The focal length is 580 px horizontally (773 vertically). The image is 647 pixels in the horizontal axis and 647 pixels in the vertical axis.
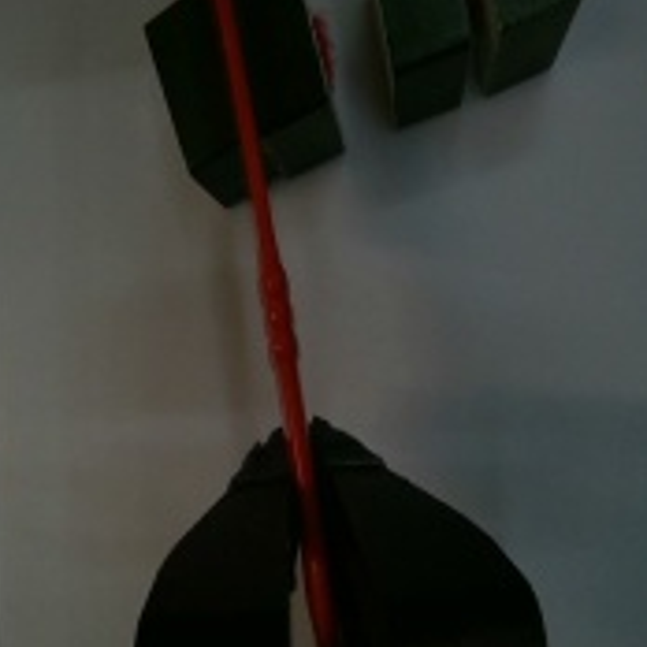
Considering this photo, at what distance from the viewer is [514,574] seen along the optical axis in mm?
77

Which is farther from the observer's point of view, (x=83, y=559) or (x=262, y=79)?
(x=83, y=559)

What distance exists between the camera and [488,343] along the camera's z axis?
0.605 feet

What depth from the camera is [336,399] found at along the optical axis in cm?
19.1

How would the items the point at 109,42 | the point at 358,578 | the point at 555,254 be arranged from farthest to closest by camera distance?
1. the point at 109,42
2. the point at 555,254
3. the point at 358,578

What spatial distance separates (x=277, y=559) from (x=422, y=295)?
117mm

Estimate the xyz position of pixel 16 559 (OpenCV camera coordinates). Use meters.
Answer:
(-0.116, 0.066, 0.207)

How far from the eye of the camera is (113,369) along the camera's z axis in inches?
8.06

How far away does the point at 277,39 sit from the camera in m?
0.154

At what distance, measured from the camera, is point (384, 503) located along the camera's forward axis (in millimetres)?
96

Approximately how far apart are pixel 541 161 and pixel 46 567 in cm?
20.0

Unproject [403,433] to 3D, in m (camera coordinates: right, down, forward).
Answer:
(0.025, 0.026, 0.186)

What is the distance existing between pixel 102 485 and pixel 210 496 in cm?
4.1

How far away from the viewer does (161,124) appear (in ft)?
0.679

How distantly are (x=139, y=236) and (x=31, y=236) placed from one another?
0.145 ft

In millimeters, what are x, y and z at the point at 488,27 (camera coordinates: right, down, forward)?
(43, -58, 160)

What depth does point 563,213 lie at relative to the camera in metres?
0.184

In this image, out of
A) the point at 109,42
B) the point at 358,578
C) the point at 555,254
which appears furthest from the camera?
the point at 109,42

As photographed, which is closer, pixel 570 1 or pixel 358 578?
pixel 358 578

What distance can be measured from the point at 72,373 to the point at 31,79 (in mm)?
85

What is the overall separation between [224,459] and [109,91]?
0.108 metres

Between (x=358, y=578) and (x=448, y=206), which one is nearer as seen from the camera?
(x=358, y=578)

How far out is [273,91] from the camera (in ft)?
0.505
